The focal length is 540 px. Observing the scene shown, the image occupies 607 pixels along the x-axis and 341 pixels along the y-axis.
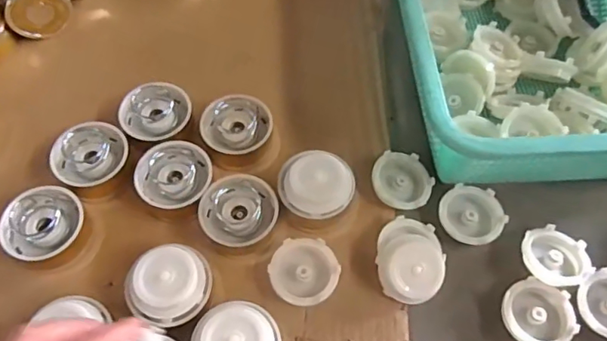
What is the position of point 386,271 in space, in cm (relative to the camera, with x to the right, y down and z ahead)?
(6.9, 8.4, 44.7)

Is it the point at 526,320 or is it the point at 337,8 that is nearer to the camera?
the point at 526,320

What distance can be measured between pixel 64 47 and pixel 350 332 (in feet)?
1.399

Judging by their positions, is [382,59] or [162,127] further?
[382,59]

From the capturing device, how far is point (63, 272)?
464mm

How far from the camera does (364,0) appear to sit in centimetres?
63.7

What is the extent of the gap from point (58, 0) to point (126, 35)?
0.076 m

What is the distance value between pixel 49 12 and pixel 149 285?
340 millimetres

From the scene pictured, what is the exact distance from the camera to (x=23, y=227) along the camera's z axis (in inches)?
17.71

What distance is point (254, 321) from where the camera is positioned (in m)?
0.400

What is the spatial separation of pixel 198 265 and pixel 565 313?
30.6 centimetres

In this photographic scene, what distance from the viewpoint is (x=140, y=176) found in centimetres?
47.7

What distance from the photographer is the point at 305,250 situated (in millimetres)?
461

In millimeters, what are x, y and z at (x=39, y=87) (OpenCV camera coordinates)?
(-279, -88, 566)

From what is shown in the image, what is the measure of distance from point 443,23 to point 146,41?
12.86 inches

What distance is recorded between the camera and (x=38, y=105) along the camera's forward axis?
555 mm

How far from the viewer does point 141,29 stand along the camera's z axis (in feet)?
1.989

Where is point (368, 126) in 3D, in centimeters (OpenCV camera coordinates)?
(6.6, -4.5, 54.7)

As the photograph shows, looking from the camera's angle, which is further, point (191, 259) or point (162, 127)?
point (162, 127)

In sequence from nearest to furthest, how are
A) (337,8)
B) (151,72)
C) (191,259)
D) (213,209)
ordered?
(191,259), (213,209), (151,72), (337,8)

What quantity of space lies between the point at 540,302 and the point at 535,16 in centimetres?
32.7

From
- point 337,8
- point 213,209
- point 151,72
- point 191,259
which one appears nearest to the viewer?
point 191,259

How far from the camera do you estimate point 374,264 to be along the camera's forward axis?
469 millimetres
